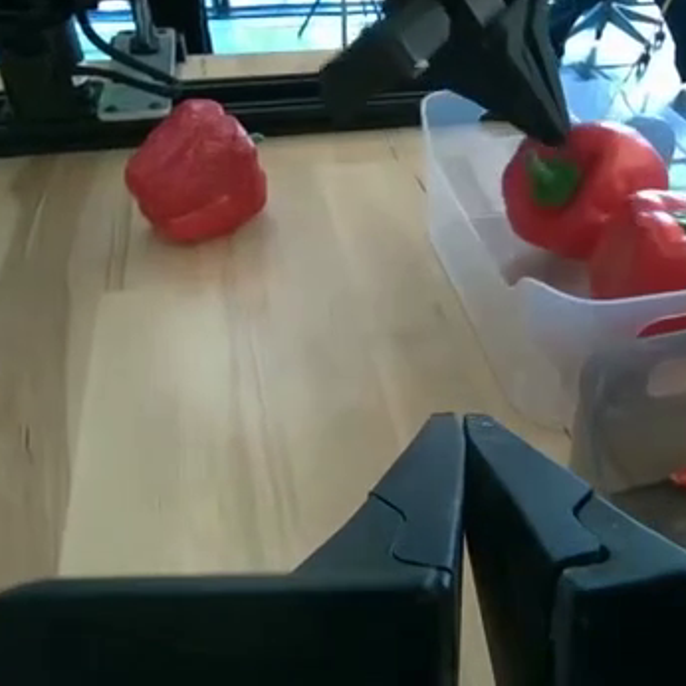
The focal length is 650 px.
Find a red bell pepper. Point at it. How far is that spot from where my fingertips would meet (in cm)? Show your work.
Where the fingertips would meet: pixel (474, 444), depth ≈ 10.9 cm
Red bell pepper: pixel (193, 171), depth ≈ 36.0 cm
Ahead = object depth − fingertip depth = 36.0 − 10.9 = 25.1 cm
Right of the fingertips ≈ -13.2 cm
Down from the fingertips ≈ -10.9 cm
Straight-line distance = √(ahead² + right² + down²) = √(25.1² + (-13.2)² + (-10.9)²) = 30.4 cm
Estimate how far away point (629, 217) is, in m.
0.283
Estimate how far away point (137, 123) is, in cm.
46.3
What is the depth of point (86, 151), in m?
0.465
